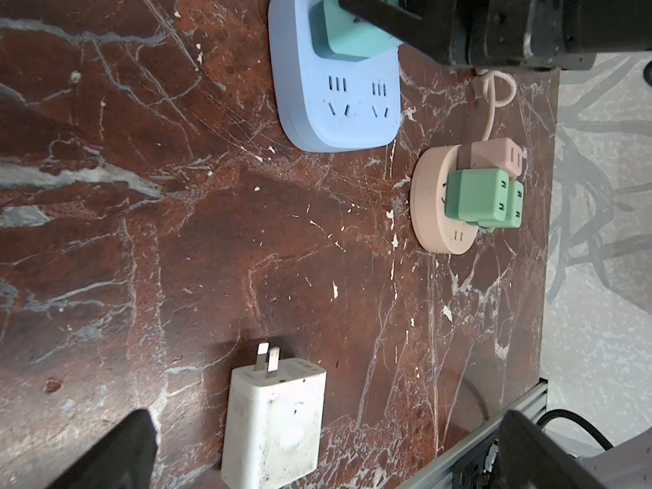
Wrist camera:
Looking through the camera, which side of the pink round socket does the white charger sit on, right or left? Answer in JSON.
Answer:
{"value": "left"}
If fog creeps into the image from the top edge, which of the power strip or the white charger is swallowed first? Answer in JSON.
Answer:
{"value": "the power strip"}
Working left-to-right across the frame, which of the pink round socket and the white charger gets handled last, the white charger or the pink round socket? Answer in JSON.
Answer:
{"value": "the pink round socket"}
Using top-left origin pixel coordinates, which of the white charger or the pink round socket has the minimum vertical coordinate? Answer in JSON.
Answer:
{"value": "the pink round socket"}
In top-left-origin pixel coordinates, would checking whether the y of the power strip exceeds the y of the pink round socket return true? Answer in JSON.
Answer:
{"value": "no"}
If the white charger and the pink round socket were towed in a line straight toward the camera, would the pink round socket be in front? Answer in JSON.
Answer:
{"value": "no"}
